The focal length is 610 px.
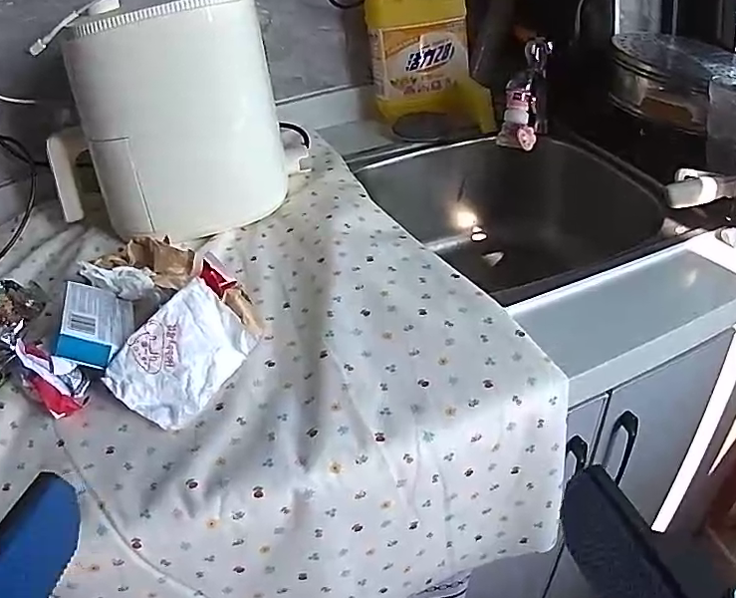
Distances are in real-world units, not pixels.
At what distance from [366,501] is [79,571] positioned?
0.202 metres

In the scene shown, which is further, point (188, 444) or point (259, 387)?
point (259, 387)

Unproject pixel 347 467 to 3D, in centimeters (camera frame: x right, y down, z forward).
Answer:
(-1.3, 11.1, 39.2)

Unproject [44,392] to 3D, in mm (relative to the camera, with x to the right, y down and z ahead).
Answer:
(-248, 73, 421)

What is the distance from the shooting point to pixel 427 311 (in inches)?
19.52

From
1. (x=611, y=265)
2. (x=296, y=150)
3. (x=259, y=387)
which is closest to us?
(x=259, y=387)

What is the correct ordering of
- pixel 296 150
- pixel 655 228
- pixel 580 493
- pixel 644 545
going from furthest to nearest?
pixel 296 150 → pixel 655 228 → pixel 580 493 → pixel 644 545

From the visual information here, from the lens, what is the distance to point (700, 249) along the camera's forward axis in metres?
0.549

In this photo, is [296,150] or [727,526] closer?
[296,150]

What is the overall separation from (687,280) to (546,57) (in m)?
0.372

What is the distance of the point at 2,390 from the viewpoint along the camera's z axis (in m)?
0.459

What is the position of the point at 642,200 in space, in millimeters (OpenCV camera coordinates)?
(321, -112, 656)

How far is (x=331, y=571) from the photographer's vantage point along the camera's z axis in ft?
1.368

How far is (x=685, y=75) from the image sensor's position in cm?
60.7

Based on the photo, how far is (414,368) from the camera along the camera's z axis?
452 millimetres

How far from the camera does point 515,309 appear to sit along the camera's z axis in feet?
1.653

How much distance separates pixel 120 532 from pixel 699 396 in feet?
1.861

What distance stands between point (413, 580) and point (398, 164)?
1.676 ft

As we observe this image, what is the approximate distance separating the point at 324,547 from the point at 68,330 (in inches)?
9.90

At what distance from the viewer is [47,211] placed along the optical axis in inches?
28.34

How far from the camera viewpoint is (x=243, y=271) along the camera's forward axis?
1.917ft

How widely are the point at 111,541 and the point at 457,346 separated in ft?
0.943
